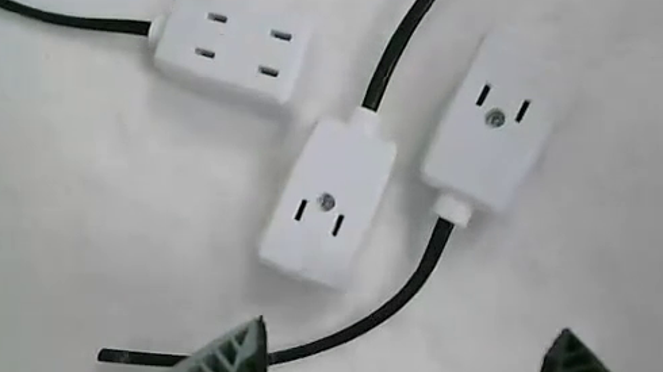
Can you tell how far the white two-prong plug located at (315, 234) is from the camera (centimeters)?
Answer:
16.4 cm
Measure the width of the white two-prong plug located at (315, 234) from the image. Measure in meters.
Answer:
0.024 m
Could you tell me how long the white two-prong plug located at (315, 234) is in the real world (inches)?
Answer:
1.9 in
